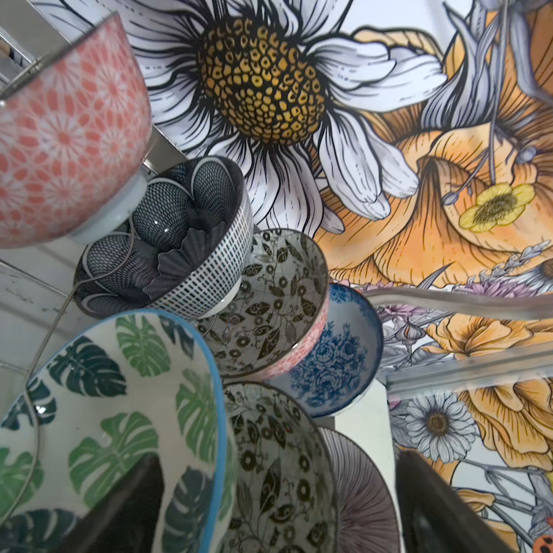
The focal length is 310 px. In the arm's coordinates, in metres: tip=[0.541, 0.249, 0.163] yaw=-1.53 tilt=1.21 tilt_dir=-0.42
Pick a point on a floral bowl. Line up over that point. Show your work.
Floral bowl: pixel (127, 396)
Where the gripper would land: (122, 476)
Error right in the picture ≈ -0.008 m
Error up in the picture ≈ 0.033 m
Picture right, in the arm's axes = (cos(yaw), sin(yaw)) = (cos(-1.53), sin(-1.53)) = (0.041, -0.999)
Picture up, in the arm's axes = (-sin(yaw), cos(yaw)) = (0.999, 0.041)
Move = error right * picture right + error up * picture up = -0.008 * (0.041, -0.999) + 0.033 * (0.999, 0.041) = (0.033, 0.009) m
New position = tip + move = (0.541, 0.249) + (0.033, 0.009) = (0.574, 0.258) m
Distance to move = sqrt(0.033^2 + 0.009^2) = 0.034 m
Lined up before moving (within 0.02 m)? 0.034 >= 0.02, so no
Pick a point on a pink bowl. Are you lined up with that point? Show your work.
Pink bowl: pixel (32, 167)
Where the gripper would land: (122, 476)
Error right in the picture ≈ -0.081 m
Error up in the picture ≈ 0.081 m
Picture right, in the arm's axes = (cos(yaw), sin(yaw)) = (cos(-1.53), sin(-1.53)) = (0.041, -0.999)
Picture up, in the arm's axes = (-sin(yaw), cos(yaw)) = (0.999, 0.041)
Move = error right * picture right + error up * picture up = -0.081 * (0.041, -0.999) + 0.081 * (0.999, 0.041) = (0.078, 0.084) m
New position = tip + move = (0.541, 0.249) + (0.078, 0.084) = (0.619, 0.333) m
Distance to move = sqrt(0.078^2 + 0.084^2) = 0.115 m
Lined up (within 0.02 m)? 0.115 >= 0.02, so no
